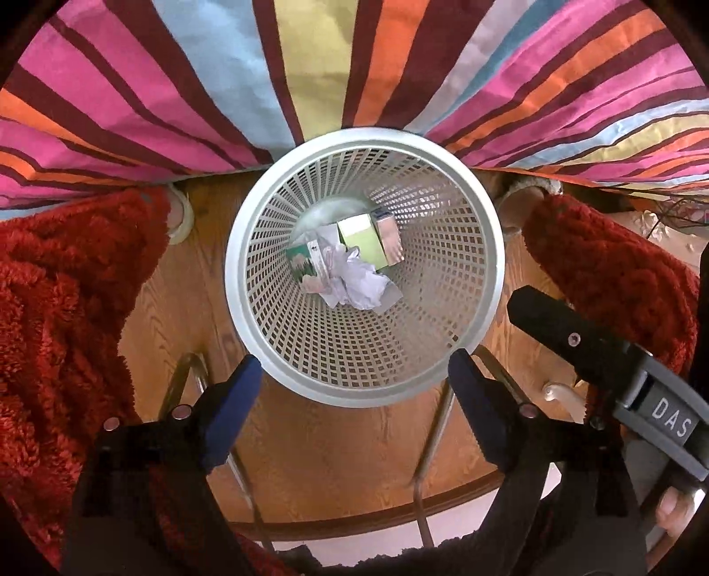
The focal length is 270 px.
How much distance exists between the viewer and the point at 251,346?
0.700 feet

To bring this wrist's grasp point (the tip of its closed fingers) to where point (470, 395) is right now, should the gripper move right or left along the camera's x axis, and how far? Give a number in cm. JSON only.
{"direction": "right", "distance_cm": 4.1}

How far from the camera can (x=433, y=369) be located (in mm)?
264

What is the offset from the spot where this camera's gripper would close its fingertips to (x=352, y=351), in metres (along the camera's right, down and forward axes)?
(-0.001, 0.039, 0.183)

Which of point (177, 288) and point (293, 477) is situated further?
point (293, 477)

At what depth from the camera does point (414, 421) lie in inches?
22.25

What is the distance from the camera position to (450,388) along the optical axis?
54.5 centimetres

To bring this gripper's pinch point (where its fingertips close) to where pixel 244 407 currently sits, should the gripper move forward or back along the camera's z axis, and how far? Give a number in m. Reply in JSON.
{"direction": "back", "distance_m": 0.042}

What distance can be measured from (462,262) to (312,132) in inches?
8.03

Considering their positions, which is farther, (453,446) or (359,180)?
(453,446)

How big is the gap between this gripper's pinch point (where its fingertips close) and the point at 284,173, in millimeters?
140

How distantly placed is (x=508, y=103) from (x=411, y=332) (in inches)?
10.44

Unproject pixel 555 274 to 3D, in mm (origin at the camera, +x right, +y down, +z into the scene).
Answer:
(276, -19, 301)

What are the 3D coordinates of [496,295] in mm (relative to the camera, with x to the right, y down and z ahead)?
(140, 7, 244)

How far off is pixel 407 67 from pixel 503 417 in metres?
0.147

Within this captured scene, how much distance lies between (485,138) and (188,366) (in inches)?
19.03

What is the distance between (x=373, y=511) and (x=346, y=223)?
85.0cm

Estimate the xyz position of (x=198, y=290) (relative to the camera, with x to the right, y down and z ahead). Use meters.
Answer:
(-0.268, 0.004, 0.415)

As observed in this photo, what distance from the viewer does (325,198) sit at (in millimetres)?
376

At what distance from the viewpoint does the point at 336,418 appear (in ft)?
1.722

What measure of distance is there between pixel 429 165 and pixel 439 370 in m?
0.198

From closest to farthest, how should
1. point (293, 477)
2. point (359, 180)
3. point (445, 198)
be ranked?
point (445, 198) < point (359, 180) < point (293, 477)

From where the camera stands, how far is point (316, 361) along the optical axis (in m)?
0.274

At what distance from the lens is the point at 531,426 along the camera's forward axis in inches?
2.37

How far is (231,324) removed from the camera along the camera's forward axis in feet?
1.444

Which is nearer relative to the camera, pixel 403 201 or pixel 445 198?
pixel 445 198

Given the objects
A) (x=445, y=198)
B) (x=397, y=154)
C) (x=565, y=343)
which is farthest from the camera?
(x=445, y=198)
